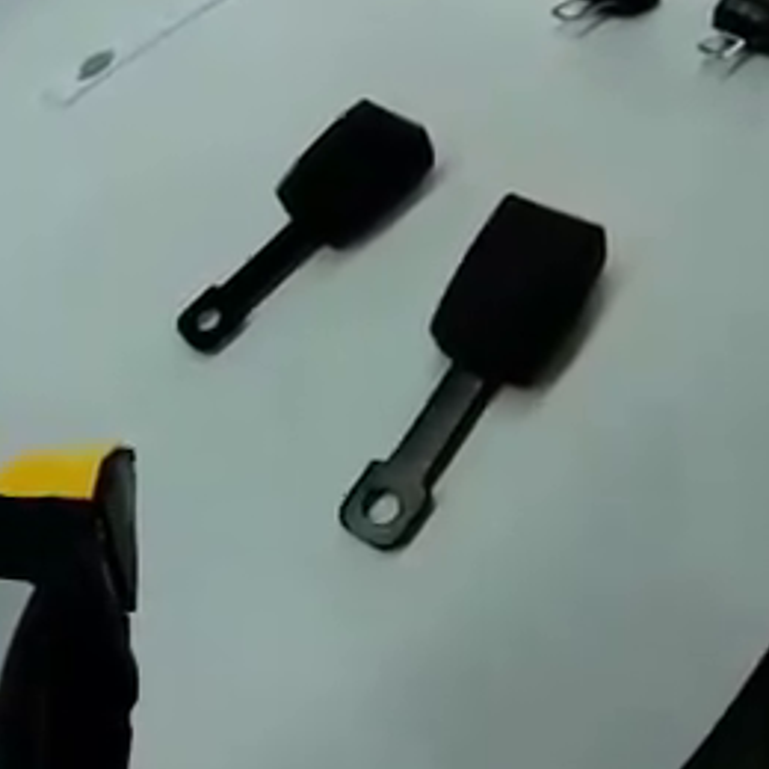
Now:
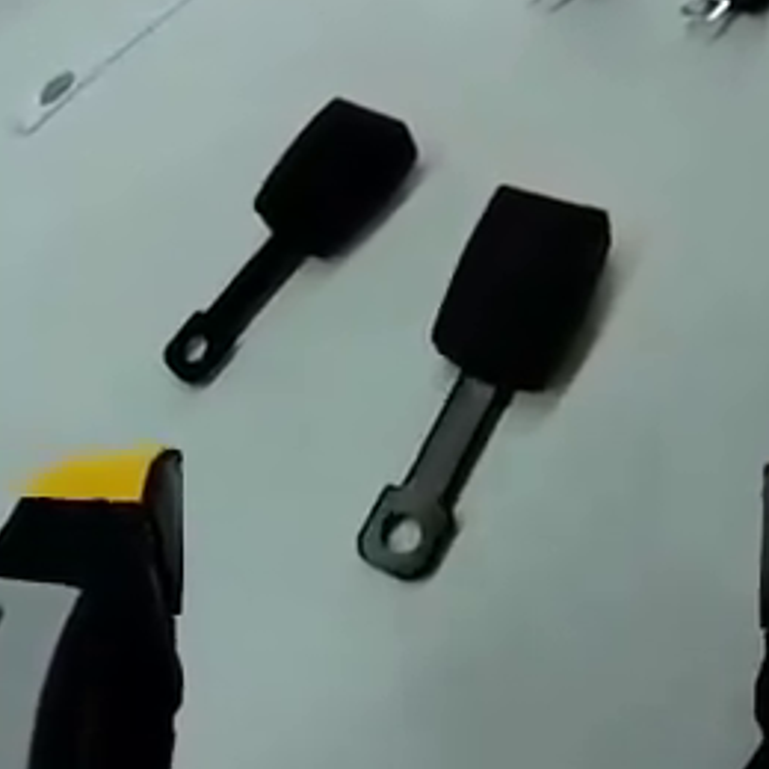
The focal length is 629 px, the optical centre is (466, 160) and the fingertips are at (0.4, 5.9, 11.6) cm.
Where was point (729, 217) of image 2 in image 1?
[722, 243]
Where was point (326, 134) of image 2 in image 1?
[351, 133]
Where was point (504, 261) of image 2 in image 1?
[504, 265]
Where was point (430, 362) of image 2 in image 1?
[425, 351]
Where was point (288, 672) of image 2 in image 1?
[260, 632]
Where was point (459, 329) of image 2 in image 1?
[456, 324]
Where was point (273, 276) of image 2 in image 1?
[289, 259]
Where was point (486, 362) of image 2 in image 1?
[478, 356]
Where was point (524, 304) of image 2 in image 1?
[518, 306]
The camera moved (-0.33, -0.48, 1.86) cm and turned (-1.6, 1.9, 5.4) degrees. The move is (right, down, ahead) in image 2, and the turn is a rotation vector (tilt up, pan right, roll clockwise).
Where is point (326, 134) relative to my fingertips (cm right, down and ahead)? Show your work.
In image 1: (351, 133)
Lens distortion: small
With the camera's turn undone = (351, 133) rotated by (1.6, -1.9, -5.4) degrees = (326, 127)
Shift in y = 127 - 134 = -7 px, too small to triangulate
Depth by eye: about 29.4 cm
Right of the camera = (x - centre x) * depth / focal length = (326 - 466) * 29.4 / 629 = -6.5 cm
Down from the camera = (y - centre y) * depth / focal length = (134 - 160) * 29.4 / 629 = -1.2 cm
From the fingertips = (right, down, depth) - fingertips = (-6.5, -1.2, 29.4) - (0.4, 5.9, 11.6) = (-6.9, -7.1, 17.8) cm
If I closed now, would that point be between the fingertips? no
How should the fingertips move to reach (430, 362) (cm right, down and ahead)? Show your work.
In image 1: (425, 351)
Lens distortion: small
With the camera's turn undone = (425, 351) rotated by (1.6, -1.9, -5.4) degrees = (422, 336)
Shift in y = 336 - 362 = -26 px
Pixels from centre = 336 - 160 = 176 px
Depth = (focal length * move down - pixels from centre * move ahead) / shift = (629 * (-0.48) - 176 * 1.86) / (-26) = (-301.92 - 327.36) / (-26) = -629.28 / (-26) = 24.2 cm
Right of the camera: about -1.4 cm
Down from the camera: about 8.1 cm
From the fingertips = (right, down, depth) - fingertips = (-1.4, 8.1, 24.2) - (0.4, 5.9, 11.6) = (-1.8, 2.2, 12.6) cm
If I closed now, would that point be between the fingertips? no
